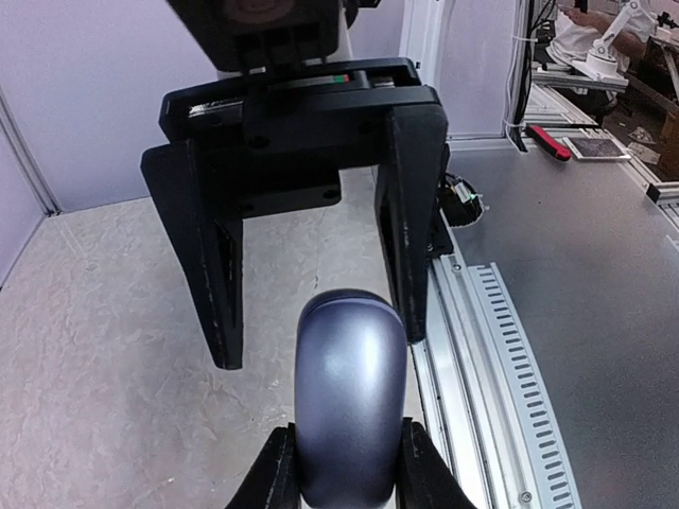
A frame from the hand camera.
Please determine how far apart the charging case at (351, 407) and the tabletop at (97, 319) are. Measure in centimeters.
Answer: Around 49.8 cm.
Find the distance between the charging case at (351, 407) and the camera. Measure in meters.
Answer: Roughly 0.075 m.
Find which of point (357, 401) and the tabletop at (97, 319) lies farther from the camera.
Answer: The tabletop at (97, 319) is the more distant one.
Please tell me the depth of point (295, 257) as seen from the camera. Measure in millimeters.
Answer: Estimated at 489 mm.
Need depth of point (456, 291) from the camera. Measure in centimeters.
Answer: About 42.3 cm from the camera.
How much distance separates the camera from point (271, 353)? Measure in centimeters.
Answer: The depth is 38.9 cm.
